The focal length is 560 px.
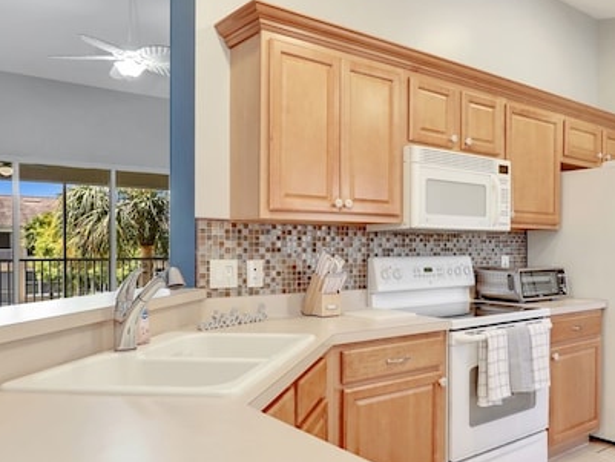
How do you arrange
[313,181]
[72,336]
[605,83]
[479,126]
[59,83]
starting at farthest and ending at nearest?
[59,83] > [605,83] > [479,126] > [313,181] > [72,336]

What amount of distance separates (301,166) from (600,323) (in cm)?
224

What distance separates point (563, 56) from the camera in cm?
420

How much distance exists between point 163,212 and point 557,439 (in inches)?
236

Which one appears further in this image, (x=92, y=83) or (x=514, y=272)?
(x=92, y=83)

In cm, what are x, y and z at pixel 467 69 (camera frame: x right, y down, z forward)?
(83, -83, 296)

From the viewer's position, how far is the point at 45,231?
701 centimetres

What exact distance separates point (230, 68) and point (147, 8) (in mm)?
3049

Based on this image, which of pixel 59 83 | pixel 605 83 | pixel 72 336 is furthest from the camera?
pixel 59 83

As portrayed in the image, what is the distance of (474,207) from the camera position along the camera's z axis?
2983 millimetres

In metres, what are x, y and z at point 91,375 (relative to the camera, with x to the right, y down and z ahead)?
(-0.61, 0.41, 1.55)

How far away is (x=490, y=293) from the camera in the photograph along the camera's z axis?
10.9ft

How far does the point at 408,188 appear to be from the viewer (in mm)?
2701

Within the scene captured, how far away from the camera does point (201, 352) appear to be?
2039 mm

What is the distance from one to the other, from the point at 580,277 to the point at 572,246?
0.20 metres

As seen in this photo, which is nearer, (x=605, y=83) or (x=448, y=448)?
(x=448, y=448)

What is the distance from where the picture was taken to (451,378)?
8.12ft

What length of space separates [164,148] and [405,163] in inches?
225

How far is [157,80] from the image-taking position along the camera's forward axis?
276 inches

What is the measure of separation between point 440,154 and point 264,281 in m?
1.09

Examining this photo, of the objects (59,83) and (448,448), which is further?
(59,83)

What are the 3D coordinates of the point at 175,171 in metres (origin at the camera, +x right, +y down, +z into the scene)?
(-0.60, -0.27, 2.56)

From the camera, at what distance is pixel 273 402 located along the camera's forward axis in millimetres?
1544
